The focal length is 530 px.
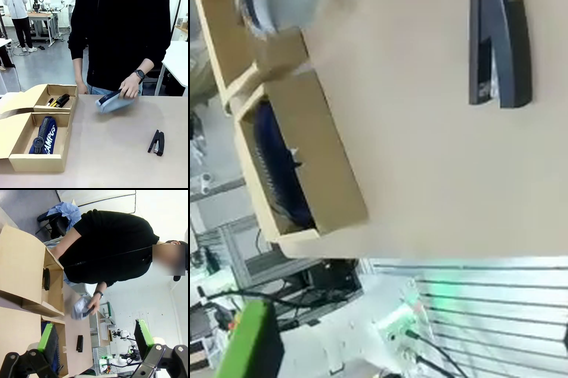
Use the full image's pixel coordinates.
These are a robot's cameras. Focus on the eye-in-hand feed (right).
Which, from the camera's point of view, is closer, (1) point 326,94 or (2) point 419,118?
(2) point 419,118

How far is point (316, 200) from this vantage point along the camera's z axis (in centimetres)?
76.0

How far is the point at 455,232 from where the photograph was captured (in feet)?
2.06

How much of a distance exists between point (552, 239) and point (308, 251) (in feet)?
2.20

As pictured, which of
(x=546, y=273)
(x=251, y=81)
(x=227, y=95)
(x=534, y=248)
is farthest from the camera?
(x=227, y=95)

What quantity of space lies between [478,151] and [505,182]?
4.6cm

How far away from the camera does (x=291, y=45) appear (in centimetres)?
78.1

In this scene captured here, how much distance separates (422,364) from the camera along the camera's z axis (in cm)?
103.4

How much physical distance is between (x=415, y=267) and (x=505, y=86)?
2.020ft

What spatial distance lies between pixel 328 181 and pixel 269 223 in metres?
0.27

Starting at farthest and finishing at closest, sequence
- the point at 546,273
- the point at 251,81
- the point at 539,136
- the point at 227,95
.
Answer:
the point at 227,95
the point at 251,81
the point at 546,273
the point at 539,136

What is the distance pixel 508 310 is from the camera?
0.82m

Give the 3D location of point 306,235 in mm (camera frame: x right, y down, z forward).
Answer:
(-112, 72, 811)

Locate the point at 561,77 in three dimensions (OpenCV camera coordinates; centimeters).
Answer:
(15.5, -9.4, 42.7)

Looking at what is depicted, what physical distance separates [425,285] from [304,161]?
1.257 feet

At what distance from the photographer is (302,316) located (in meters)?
2.56

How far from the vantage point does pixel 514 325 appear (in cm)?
81.8

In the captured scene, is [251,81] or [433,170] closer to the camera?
[433,170]

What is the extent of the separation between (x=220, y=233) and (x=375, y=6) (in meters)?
2.01

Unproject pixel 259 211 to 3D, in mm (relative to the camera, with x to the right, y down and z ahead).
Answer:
(-241, 47, 1059)

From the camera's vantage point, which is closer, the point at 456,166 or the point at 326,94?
the point at 456,166

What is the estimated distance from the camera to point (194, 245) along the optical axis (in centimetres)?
225.1

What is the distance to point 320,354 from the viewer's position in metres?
0.98
